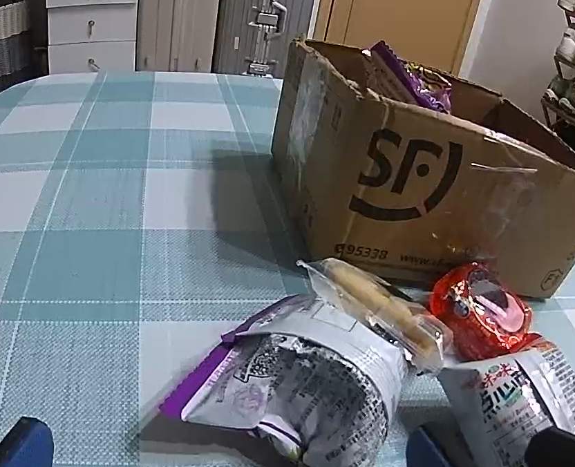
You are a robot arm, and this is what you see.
Is the silver-and-purple bag @ (310, 412) further away from the camera than the wafer pack @ (379, 309)?
Answer: Nope
is the tablecloth @ (75, 253) nearer to camera compared to the white noodle-snack bag @ (531, 412)
Answer: Nope
What is the distance between the camera and the red cookie pack @ (483, 316) (cm)?
Answer: 20.9
distance from camera to the point at (284, 99) (cm)?
Answer: 31.8
i need the depth for the point at (218, 71)
(in cm)
Answer: 160.6
